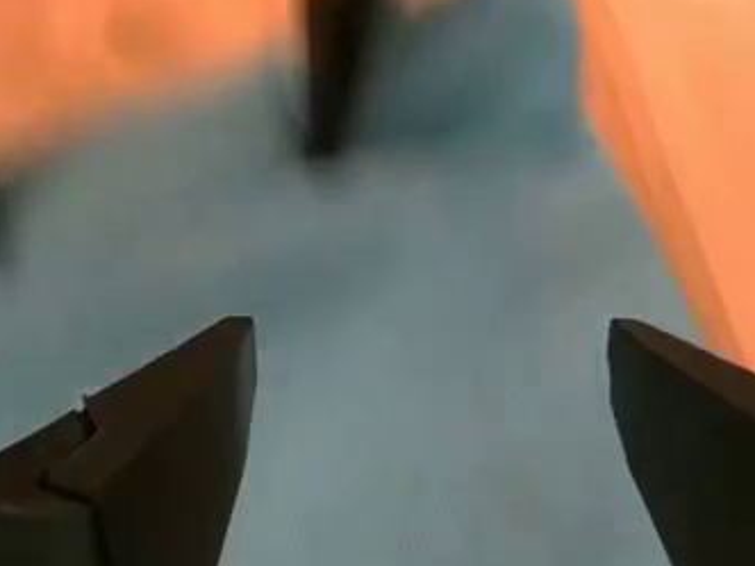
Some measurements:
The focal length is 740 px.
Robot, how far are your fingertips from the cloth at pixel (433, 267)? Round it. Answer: Distance is 3 in.
